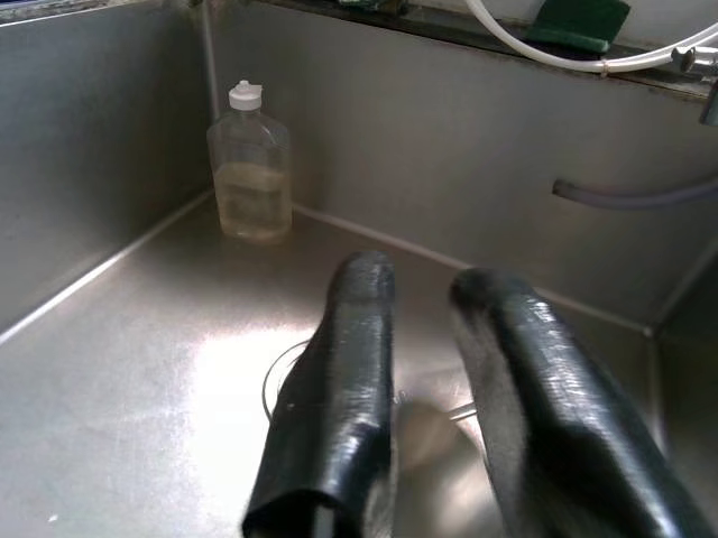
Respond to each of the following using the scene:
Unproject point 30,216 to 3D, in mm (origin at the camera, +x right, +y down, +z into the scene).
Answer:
(-261, -37, 349)

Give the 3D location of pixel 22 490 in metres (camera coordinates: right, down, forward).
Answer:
(-0.218, 0.146, 0.285)

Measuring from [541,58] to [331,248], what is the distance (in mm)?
272

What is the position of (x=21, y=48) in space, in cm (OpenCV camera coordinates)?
(-23.5, -14.8, 30.6)

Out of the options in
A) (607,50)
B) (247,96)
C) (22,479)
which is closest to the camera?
(22,479)

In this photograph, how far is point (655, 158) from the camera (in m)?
0.352

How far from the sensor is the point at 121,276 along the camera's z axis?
16.93 inches

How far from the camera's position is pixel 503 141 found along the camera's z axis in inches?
15.54

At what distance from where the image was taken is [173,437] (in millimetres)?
322

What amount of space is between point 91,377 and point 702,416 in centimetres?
45.3

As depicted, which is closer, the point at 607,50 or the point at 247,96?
the point at 607,50

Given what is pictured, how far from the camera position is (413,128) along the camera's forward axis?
422 mm

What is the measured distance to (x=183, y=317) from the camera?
406 mm

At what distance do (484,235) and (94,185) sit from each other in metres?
0.368

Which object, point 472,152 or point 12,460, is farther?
point 472,152

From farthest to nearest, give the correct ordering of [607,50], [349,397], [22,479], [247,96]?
[247,96] → [607,50] → [22,479] → [349,397]

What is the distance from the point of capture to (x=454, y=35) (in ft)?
1.190

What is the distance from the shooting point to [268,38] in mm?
429

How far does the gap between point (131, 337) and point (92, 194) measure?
0.436ft

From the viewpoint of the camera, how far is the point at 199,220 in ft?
1.656

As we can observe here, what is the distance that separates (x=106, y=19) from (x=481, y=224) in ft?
1.221

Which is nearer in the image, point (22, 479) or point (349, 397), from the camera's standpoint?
point (349, 397)

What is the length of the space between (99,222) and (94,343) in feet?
0.375
